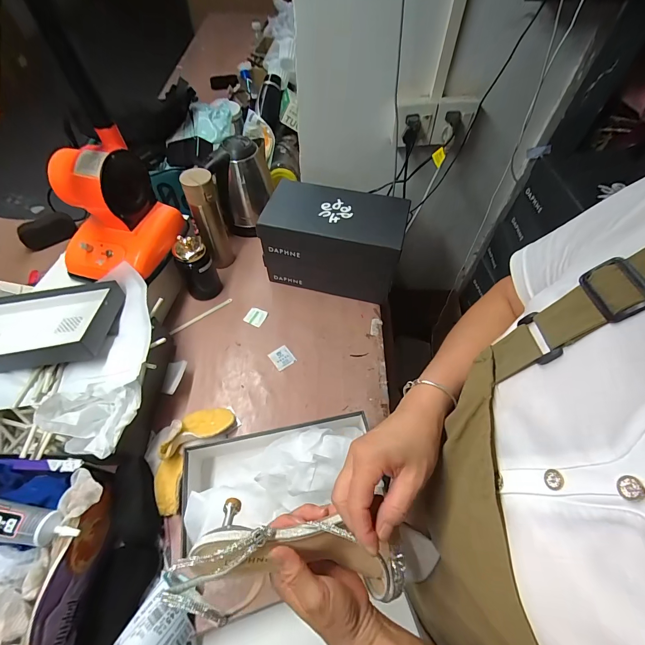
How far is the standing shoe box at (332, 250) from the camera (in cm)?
75.4
